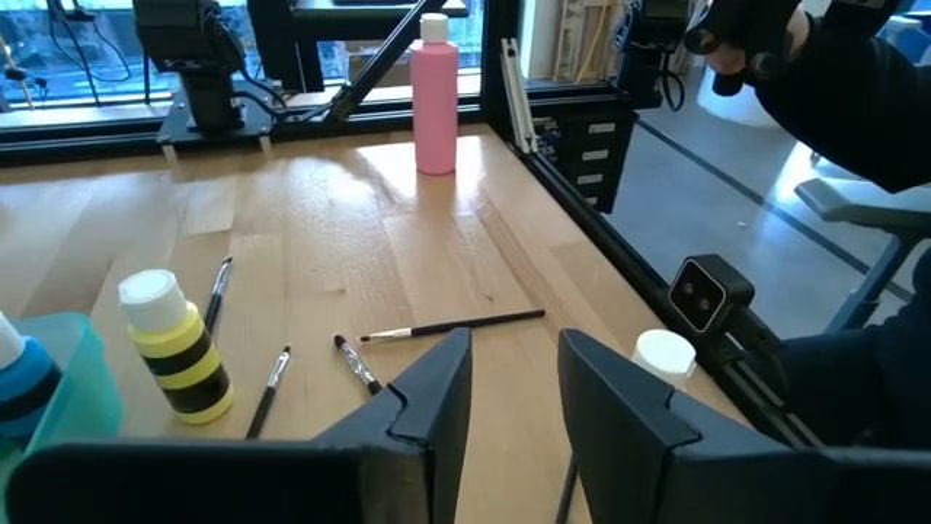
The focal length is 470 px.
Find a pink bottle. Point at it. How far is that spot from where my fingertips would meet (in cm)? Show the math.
Where the fingertips would meet: at (513, 349), depth ≈ 11.0 cm
Pink bottle: at (434, 53), depth ≈ 46.4 cm
Ahead = object depth − fingertip depth = 46.4 − 11.0 = 35.4 cm
Right of the fingertips ≈ -4.5 cm
Down from the fingertips ≈ -23.0 cm
Straight-line distance = √(ahead² + right² + down²) = √(35.4² + (-4.5)² + (-23.0)²) = 42.5 cm
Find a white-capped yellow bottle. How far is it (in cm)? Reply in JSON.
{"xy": [169, 335], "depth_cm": 24.4}
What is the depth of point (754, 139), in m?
2.866
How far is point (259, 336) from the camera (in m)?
0.343
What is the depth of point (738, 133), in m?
2.923
